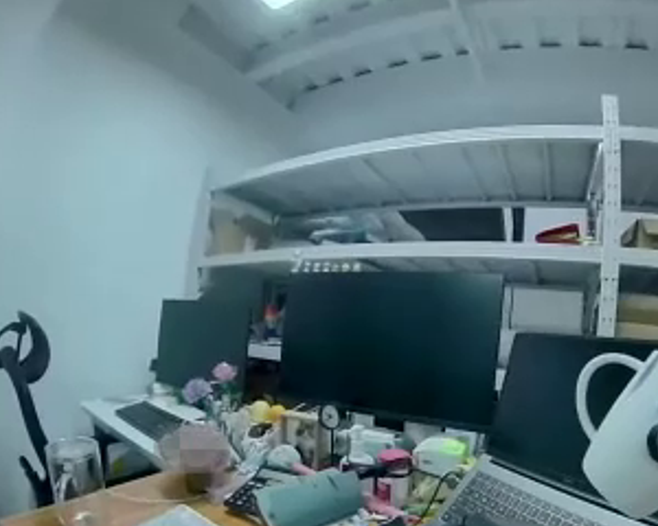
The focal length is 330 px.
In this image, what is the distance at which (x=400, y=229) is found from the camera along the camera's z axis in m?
2.690

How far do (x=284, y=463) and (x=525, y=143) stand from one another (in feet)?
4.123

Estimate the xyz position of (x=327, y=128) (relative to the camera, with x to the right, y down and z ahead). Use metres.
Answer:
(-0.042, -0.953, 2.473)

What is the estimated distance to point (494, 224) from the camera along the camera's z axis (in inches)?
141.24

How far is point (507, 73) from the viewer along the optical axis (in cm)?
174.5

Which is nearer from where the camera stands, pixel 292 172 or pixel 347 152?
pixel 347 152

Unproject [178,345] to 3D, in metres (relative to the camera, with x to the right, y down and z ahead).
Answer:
(-0.633, 0.306, 1.404)

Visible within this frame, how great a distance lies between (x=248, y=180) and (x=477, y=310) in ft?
4.754

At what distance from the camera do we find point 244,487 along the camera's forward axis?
0.637m

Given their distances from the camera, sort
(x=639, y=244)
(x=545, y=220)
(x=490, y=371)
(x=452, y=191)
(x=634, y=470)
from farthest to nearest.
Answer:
(x=545, y=220) → (x=452, y=191) → (x=639, y=244) → (x=490, y=371) → (x=634, y=470)

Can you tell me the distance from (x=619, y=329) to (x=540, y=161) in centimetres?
74.3

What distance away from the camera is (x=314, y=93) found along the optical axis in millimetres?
2645

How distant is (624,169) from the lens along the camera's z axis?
0.940 metres

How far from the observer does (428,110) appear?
2.006 metres

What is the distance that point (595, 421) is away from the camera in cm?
31.5

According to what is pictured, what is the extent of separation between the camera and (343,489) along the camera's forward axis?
54.7 cm

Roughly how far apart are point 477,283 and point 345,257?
671 mm

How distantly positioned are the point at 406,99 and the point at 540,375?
2090 millimetres

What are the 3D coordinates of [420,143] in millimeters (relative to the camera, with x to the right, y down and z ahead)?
(305, -449, 1214)

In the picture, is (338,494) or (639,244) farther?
(639,244)

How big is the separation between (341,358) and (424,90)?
6.184 ft

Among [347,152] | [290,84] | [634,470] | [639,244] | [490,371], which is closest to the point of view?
[634,470]

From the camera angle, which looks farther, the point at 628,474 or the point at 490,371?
the point at 490,371
